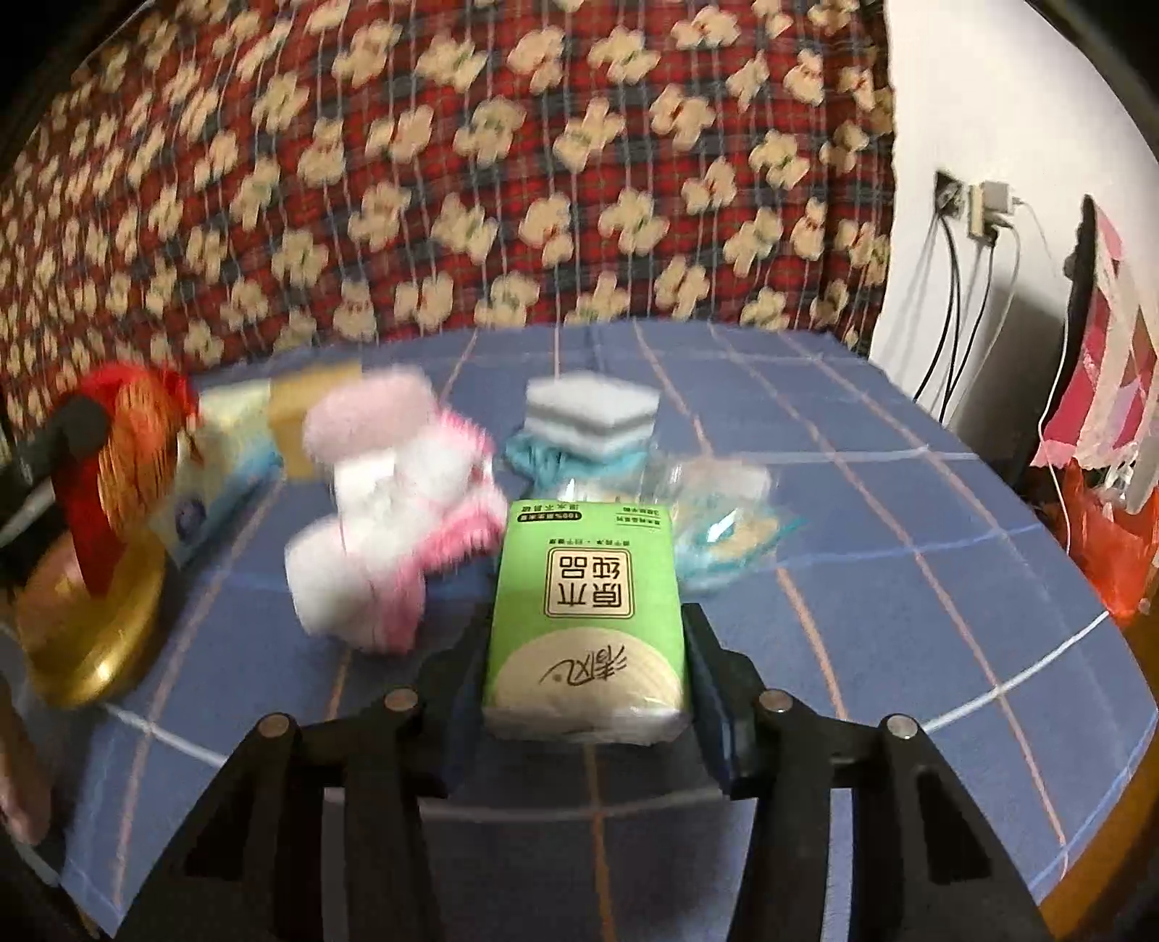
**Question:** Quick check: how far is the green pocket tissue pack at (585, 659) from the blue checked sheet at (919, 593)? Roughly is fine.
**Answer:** Somewhere around 18 centimeters.

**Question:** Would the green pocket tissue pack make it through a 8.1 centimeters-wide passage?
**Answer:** yes

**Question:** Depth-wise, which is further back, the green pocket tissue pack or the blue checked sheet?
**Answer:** The blue checked sheet sits farther back.

